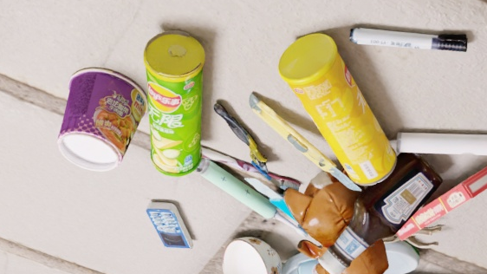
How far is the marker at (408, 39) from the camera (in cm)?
88.0
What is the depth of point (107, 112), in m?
0.991
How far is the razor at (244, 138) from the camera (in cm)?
108.1
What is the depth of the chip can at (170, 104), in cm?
101.3
